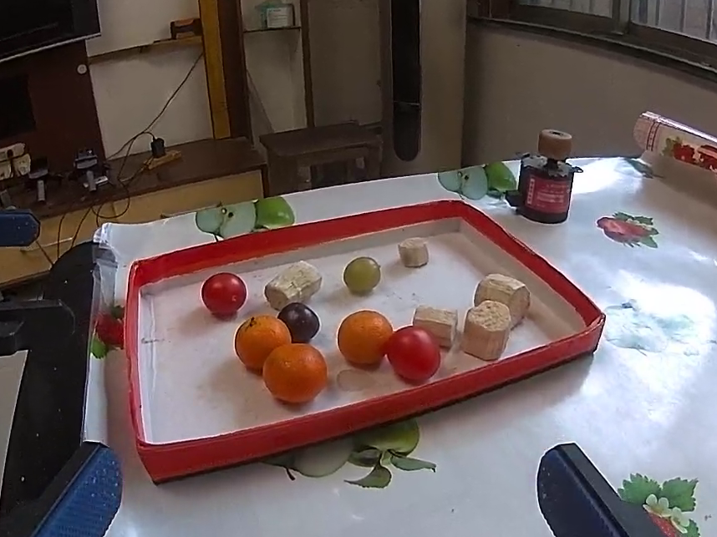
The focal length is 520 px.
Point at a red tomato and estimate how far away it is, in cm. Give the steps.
Pixel: (413, 352)
Edges: (395, 372), (431, 336)
Size in pixels = sqrt((431 - 395)**2 + (372 - 336)**2) = 51 px
Actual size ~ 3.0 cm
Distance from the camera = focal length * actual size / size in pixels = 520 * 3.0 / 51 = 30.6 cm
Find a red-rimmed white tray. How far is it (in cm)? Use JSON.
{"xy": [204, 412], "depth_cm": 29.4}
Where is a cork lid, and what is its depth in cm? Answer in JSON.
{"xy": [556, 144], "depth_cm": 44.6}
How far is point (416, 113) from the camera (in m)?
1.988
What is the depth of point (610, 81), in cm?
142.3
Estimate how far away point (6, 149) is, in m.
1.841
